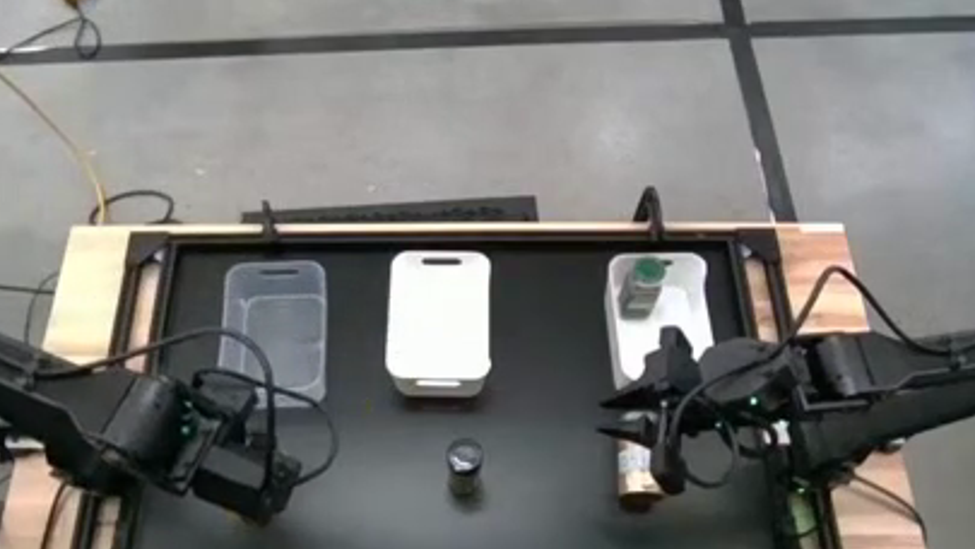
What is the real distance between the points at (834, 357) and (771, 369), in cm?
8.5
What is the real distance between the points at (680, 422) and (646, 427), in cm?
3.4
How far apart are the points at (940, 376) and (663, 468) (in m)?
0.261
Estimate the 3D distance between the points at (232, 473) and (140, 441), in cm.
8.0
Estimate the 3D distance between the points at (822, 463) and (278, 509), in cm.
62.0
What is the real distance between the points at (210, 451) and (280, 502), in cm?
13.0
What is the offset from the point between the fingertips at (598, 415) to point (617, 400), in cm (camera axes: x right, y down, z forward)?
2.2, -1.6, 0.0
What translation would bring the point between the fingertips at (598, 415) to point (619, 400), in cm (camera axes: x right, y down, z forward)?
2.4, -1.6, -0.1
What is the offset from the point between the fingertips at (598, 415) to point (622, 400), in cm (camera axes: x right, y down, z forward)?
2.7, -1.6, -0.1
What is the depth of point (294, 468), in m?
0.755
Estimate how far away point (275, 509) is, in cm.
74.6
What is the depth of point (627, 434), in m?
0.815
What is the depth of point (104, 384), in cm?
60.6
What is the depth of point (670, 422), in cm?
79.5
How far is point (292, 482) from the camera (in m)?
0.754
